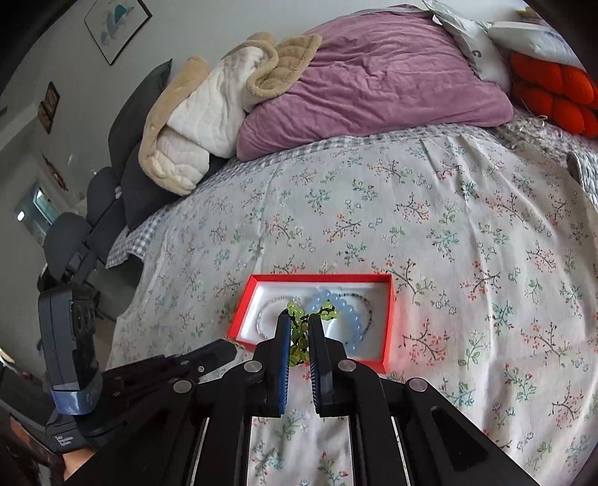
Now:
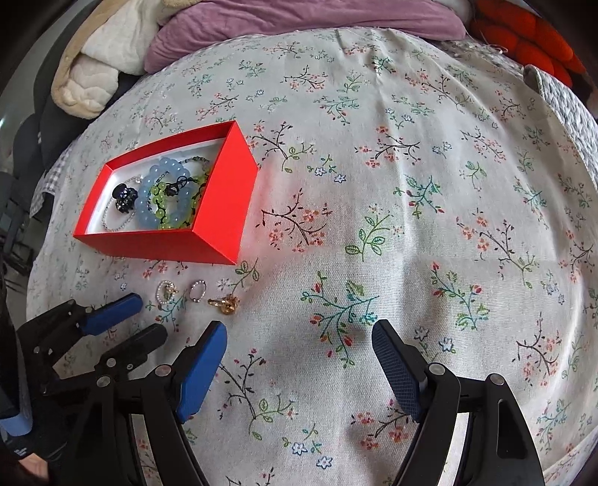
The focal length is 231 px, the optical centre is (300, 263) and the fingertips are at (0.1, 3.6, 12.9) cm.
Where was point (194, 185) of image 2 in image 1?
[362, 321]
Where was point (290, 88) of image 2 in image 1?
[403, 217]
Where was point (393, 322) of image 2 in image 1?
[482, 403]
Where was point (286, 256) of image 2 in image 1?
[422, 368]
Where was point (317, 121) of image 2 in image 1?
[432, 259]
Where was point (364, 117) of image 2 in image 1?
[463, 253]
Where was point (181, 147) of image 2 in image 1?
[340, 283]
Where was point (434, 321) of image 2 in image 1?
[504, 398]
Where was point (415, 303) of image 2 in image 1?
[494, 389]
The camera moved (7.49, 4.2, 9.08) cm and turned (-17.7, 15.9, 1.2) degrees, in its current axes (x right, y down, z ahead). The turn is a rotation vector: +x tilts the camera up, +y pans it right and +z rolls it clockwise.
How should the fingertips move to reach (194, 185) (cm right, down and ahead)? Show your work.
Match in image 1: (362, 321)
Lens distortion: too large to triangulate
Estimated depth ≈ 14.5 cm
Right of the camera ≈ -7.5 cm
Down from the camera ≈ -5.5 cm
From the fingertips = (right, down, depth) - fingertips = (-7.5, -5.5, 14.5) - (0.1, 3.6, 12.9) = (-7.6, -9.1, 1.6) cm
Is that point where the fingertips would close? no
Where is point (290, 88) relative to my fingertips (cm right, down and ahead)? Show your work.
Match in image 1: (403, 217)
Lens distortion: too large to triangulate
Estimated depth ≈ 21.5 cm
Right of the camera ≈ -1.2 cm
Down from the camera ≈ -20.7 cm
From the fingertips = (right, down, depth) - fingertips = (-1.2, -20.7, 21.5) - (0.1, 3.6, 12.9) = (-1.3, -24.3, 8.6) cm
Is that point where the fingertips would close? no
